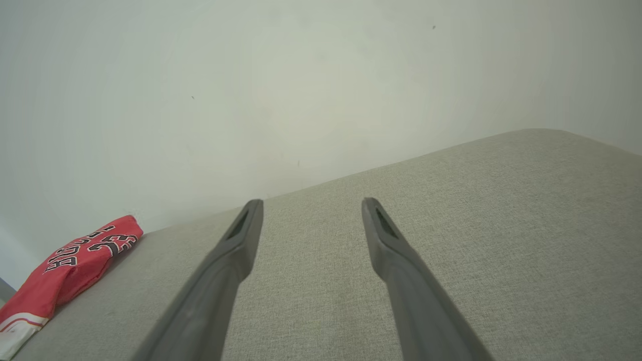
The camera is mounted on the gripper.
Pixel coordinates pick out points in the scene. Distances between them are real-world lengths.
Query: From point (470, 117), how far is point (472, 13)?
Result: Approximately 0.212 metres
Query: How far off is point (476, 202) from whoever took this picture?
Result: Approximately 0.291 metres
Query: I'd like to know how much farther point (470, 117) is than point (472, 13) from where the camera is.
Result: Approximately 0.092 metres
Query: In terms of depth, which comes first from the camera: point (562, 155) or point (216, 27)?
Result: Point (562, 155)
